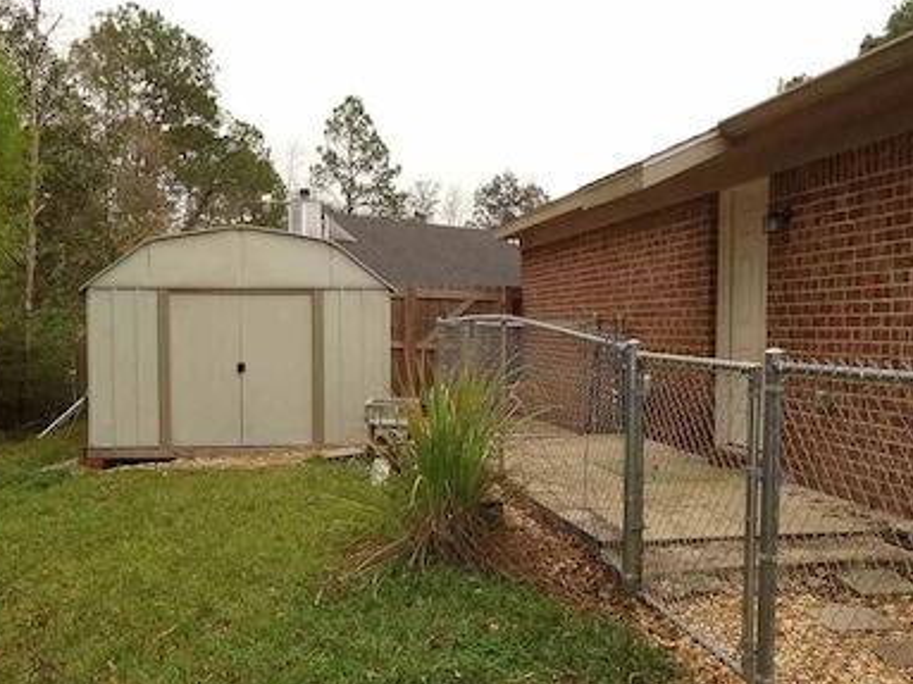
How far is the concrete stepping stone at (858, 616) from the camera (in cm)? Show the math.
Endpoints: (816, 620), (889, 620)
Real span ≈ 30.9 cm
Span in pixels = 889 − 816 = 73 px
Focal length ≈ 900 px
Depth = focal length × real span ÷ span in pixels = 900 × 30.9 ÷ 73 = 381.0 cm
